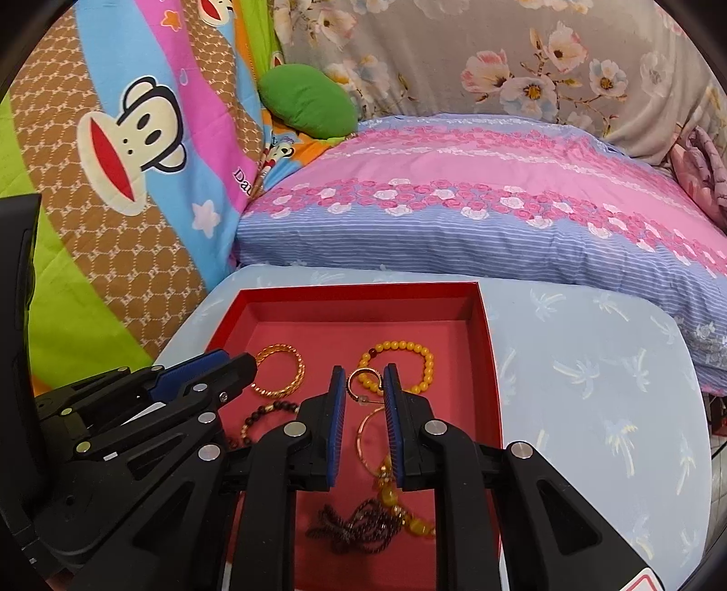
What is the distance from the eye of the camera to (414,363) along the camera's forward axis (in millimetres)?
239

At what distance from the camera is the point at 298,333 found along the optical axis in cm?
28.8

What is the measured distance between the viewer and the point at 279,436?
7.5 centimetres

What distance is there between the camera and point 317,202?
0.44m

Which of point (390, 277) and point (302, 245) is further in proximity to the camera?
point (302, 245)

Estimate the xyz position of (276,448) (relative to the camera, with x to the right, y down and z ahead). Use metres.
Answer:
(-0.025, 0.040, 0.070)

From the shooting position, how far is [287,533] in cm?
4.6

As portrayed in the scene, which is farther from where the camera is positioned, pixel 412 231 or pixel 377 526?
pixel 412 231

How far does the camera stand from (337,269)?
0.36 meters

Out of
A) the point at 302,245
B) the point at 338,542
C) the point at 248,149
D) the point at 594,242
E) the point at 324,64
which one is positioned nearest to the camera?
the point at 338,542

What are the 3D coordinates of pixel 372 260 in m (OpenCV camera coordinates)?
(0.011, -0.063, 0.386)

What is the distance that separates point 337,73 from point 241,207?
2.353 ft

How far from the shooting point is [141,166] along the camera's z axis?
26.0cm

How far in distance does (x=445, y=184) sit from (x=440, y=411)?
14.28 inches

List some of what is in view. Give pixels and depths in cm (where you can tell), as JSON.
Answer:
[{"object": "dark tassel", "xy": [354, 527], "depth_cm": 14.4}, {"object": "table", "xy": [590, 386], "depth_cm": 18.0}, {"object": "thin gold bangle", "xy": [370, 436]}]

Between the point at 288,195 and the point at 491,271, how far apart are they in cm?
37.7

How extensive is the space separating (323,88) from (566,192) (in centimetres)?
73.0

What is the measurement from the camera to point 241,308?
28.2 centimetres
